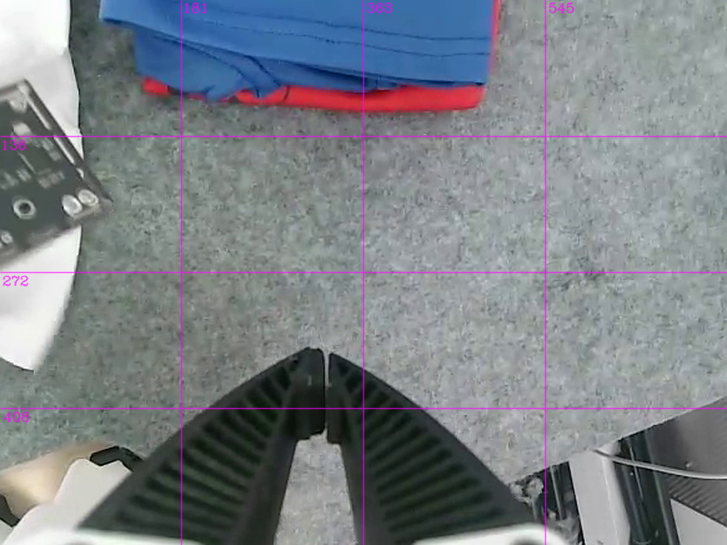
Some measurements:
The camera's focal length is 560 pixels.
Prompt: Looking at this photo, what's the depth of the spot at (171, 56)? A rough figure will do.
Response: 0.23 m.

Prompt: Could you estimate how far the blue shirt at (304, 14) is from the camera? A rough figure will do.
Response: 0.22 m.

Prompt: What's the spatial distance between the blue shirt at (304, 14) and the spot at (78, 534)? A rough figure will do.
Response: 0.20 m.

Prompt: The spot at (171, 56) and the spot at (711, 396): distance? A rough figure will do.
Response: 0.35 m.

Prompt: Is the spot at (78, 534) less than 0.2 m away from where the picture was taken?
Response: Yes.

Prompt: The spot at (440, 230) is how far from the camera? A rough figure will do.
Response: 0.29 m.

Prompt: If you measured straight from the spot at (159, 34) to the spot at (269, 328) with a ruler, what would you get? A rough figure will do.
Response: 0.13 m.

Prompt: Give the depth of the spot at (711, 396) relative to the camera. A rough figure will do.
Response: 0.34 m.

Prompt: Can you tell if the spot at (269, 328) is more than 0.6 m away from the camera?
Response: No.

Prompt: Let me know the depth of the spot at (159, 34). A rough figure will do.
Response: 0.21 m.

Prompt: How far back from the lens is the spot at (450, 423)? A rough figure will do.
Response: 0.30 m.

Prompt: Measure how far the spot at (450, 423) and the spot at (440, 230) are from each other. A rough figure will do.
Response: 0.10 m.

